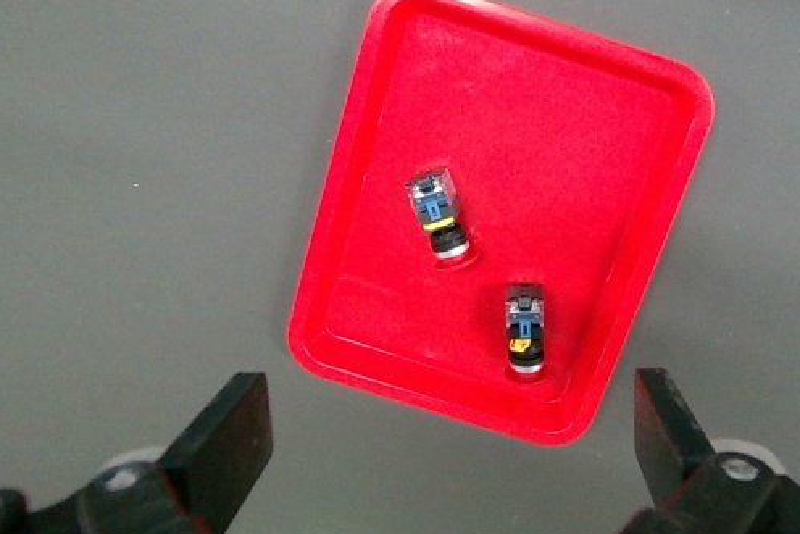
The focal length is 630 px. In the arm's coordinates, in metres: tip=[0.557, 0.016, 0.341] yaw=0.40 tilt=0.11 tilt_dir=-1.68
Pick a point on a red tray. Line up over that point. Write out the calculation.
Red tray: pixel (552, 120)
Where the gripper would land: (503, 174)
Offset right in the picture ≈ 0.040 m
Offset up in the picture ≈ 0.043 m
Picture right, in the arm's axes = (cos(yaw), sin(yaw)) = (cos(0.40), sin(0.40)) = (0.921, 0.389)
Picture up, in the arm's axes = (-sin(yaw), cos(yaw)) = (-0.389, 0.921)
Move = offset right × picture right + offset up × picture up = 0.040 × (0.921, 0.389) + 0.043 × (-0.389, 0.921) = (0.020, 0.055) m
New position = tip + move = (0.557, 0.016) + (0.020, 0.055) = (0.577, 0.071) m
Length of the move = √(0.020² + 0.055²) = 0.059 m
Already lined up (within 0.02 m)? 0.059 ≥ 0.02, so no
